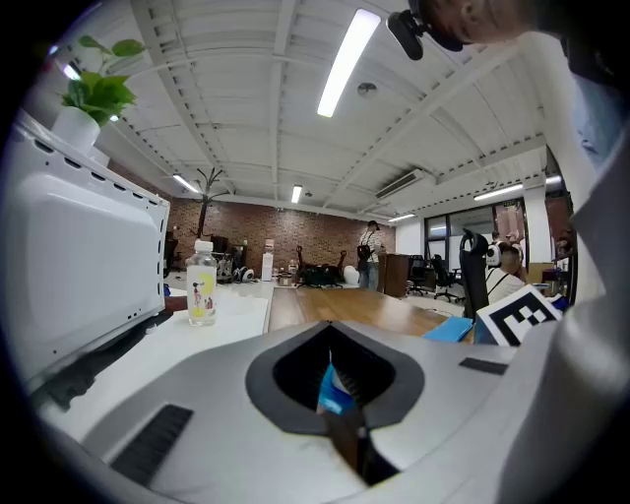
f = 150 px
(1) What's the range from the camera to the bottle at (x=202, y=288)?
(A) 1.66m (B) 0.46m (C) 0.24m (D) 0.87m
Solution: C
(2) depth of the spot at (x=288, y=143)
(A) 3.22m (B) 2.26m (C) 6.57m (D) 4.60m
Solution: B
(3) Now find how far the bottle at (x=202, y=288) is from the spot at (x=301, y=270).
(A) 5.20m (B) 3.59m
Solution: B
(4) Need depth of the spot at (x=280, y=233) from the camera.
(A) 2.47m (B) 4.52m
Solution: B
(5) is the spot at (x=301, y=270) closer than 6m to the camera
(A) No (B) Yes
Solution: B
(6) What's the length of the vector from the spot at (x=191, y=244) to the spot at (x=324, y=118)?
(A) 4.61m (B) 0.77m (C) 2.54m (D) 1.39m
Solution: A
